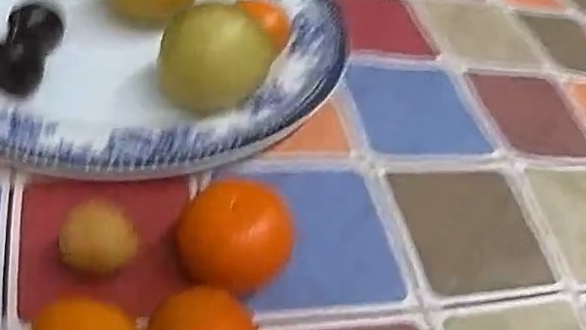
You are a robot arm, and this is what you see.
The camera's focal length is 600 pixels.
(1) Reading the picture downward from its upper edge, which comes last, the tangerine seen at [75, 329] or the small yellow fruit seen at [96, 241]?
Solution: the tangerine
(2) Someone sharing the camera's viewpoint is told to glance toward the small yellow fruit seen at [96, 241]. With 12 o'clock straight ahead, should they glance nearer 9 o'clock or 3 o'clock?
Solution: 9 o'clock
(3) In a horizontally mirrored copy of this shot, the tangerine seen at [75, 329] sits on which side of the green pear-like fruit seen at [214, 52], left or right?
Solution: right
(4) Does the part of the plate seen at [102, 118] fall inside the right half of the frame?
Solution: no
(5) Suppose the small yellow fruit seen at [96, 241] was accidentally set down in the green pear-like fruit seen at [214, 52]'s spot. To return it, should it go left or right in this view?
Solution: left
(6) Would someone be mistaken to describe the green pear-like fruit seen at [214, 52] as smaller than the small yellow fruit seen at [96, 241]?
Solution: yes
